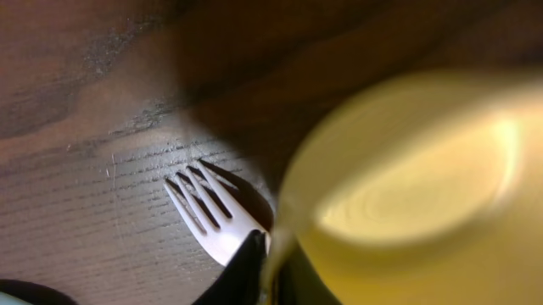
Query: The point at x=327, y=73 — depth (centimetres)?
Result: 8.8
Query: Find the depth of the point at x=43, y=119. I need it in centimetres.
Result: 8.8
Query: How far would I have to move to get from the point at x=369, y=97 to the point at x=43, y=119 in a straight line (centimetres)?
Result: 10.7
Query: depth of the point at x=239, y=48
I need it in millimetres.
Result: 82
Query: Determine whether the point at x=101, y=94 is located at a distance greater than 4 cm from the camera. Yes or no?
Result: yes
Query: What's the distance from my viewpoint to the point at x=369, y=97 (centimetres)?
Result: 9.3
